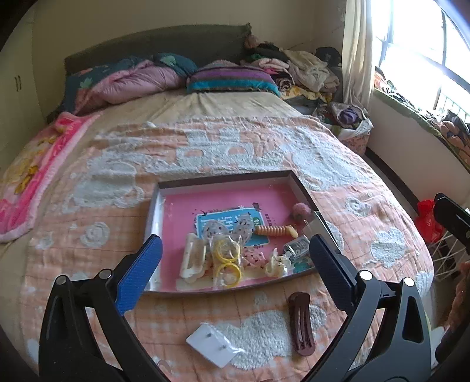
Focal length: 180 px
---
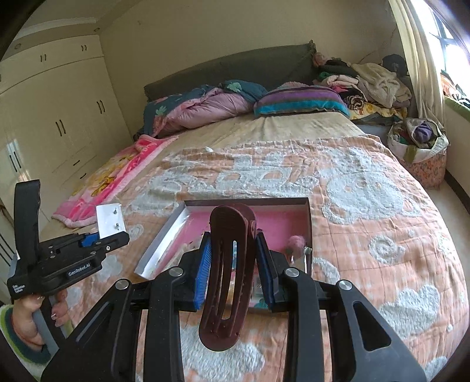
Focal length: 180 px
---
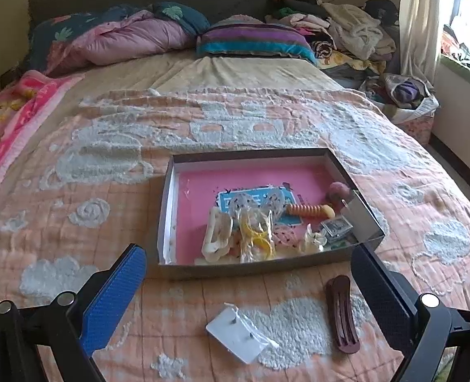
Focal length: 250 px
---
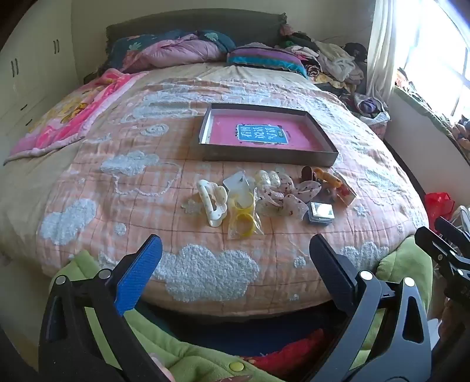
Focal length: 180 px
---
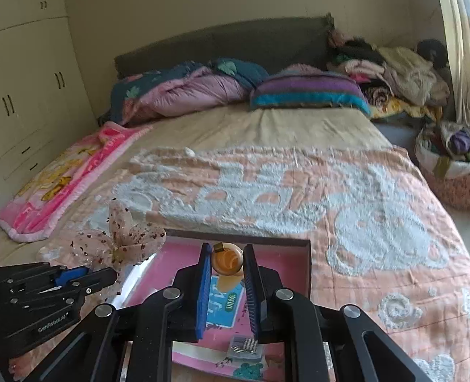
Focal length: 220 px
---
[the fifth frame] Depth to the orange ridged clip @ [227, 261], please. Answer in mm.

116

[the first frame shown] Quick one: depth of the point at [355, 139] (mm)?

1228

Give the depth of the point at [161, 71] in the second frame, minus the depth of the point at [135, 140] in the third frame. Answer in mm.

1383

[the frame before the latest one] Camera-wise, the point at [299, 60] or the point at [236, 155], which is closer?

point at [236, 155]

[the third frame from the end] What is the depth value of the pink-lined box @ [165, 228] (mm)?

340

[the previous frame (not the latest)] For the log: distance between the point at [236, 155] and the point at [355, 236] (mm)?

279

